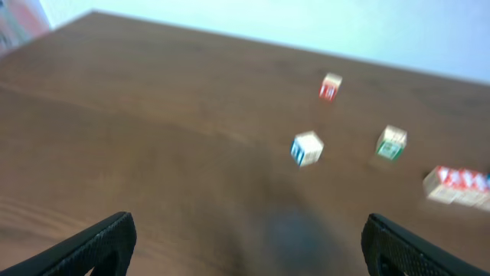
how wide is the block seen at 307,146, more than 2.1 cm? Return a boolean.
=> True
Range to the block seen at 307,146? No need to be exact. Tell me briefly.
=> The depth is 33 cm.
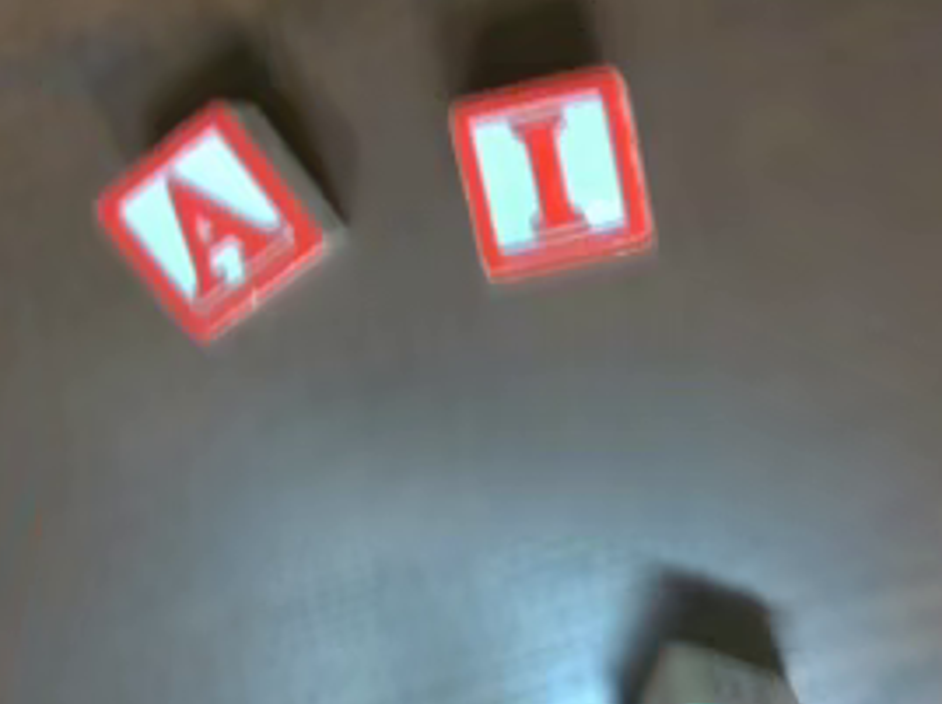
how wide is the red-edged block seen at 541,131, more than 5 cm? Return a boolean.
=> False
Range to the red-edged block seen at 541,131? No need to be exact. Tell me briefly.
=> The depth is 19 cm.
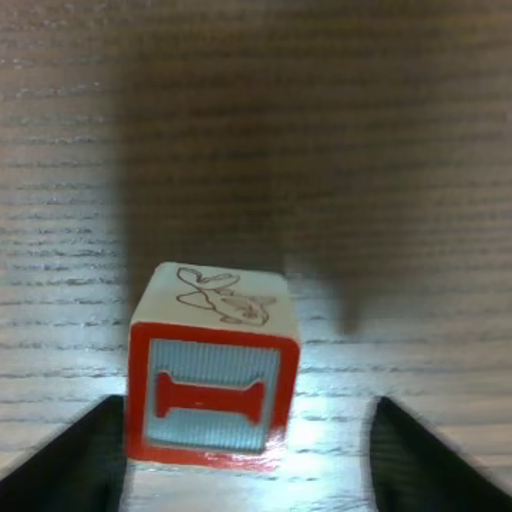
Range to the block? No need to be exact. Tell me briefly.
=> The depth is 8 cm.
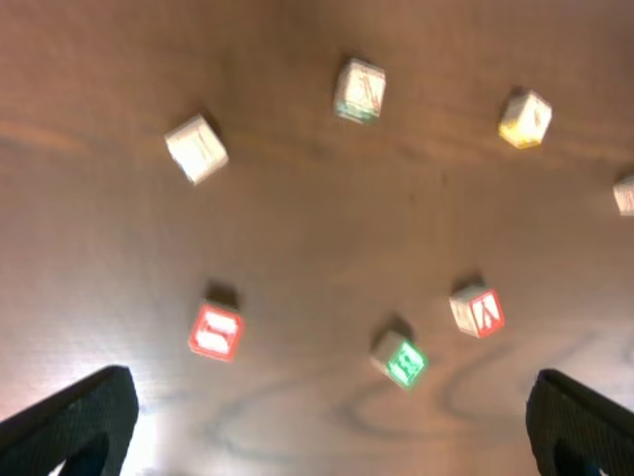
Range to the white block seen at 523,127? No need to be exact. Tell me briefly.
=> The depth is 39 cm.
